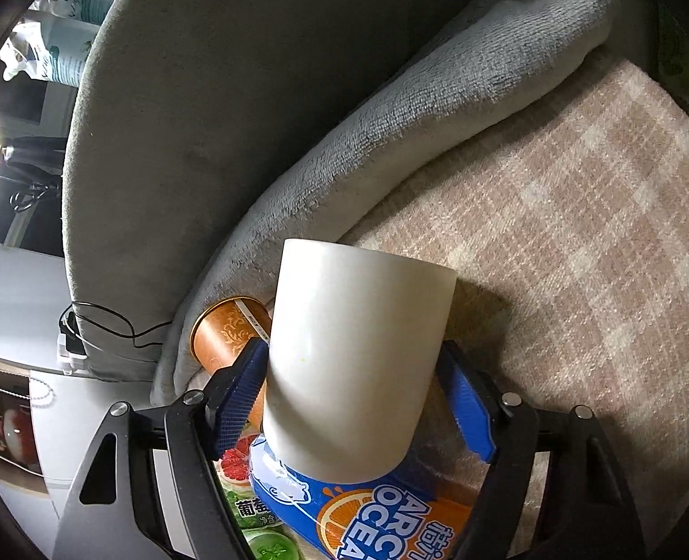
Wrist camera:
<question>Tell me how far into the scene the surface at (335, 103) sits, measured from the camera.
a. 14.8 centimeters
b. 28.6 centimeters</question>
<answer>a</answer>
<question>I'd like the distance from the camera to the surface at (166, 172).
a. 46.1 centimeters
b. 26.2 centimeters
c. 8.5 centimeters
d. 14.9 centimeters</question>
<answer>d</answer>
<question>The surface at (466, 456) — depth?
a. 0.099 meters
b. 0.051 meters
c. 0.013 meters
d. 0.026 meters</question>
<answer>a</answer>
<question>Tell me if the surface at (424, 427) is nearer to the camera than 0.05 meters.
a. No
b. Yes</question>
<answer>a</answer>
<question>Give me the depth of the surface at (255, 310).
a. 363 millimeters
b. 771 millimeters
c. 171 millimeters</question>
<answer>c</answer>
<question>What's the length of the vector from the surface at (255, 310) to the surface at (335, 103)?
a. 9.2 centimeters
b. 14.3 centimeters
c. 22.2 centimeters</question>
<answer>b</answer>
